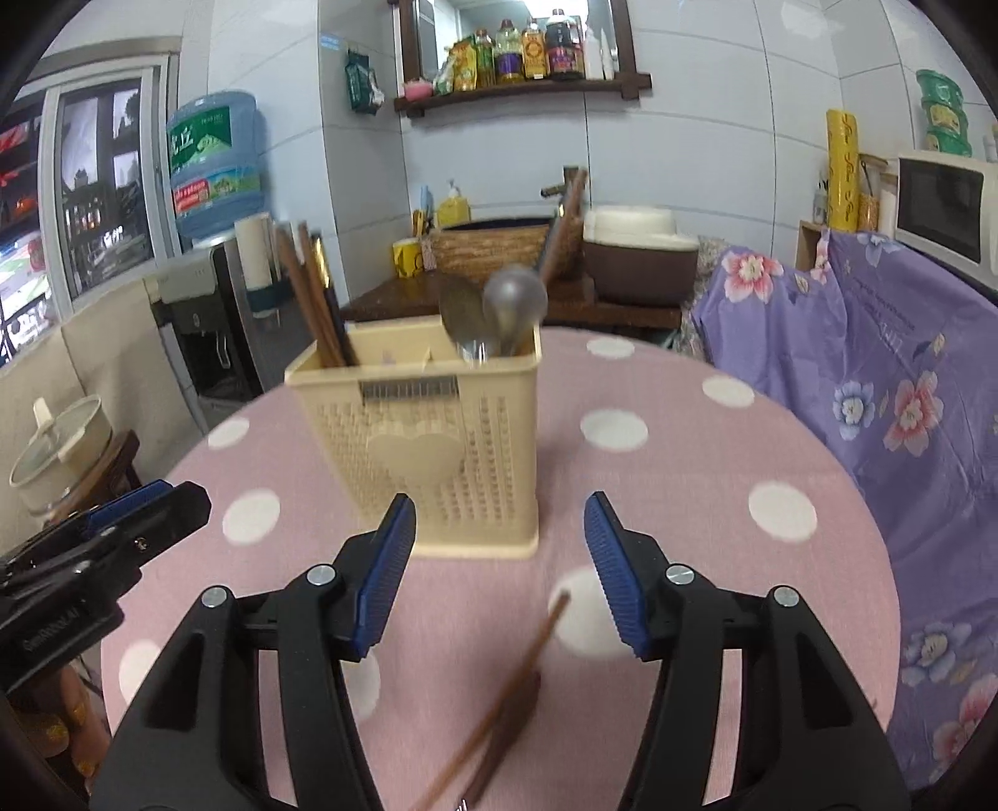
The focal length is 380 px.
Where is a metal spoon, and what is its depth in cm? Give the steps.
Position in the image: (514, 294)
Opposite edges: (505, 267), (528, 333)
Size in the image = √((528 - 505)² + (333 - 267)²) = 70 px
Actual size ≈ 4.1 cm
Distance = focal length × actual size / size in the image = 380 × 4.1 / 70 = 22.3 cm
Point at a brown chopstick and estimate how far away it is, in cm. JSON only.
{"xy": [528, 663], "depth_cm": 19.0}
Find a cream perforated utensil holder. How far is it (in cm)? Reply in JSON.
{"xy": [424, 423], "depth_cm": 20.2}
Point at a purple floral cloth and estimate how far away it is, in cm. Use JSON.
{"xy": [819, 350], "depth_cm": 58.6}
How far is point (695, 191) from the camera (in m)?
0.912
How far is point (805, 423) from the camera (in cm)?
56.8
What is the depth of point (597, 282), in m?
0.728
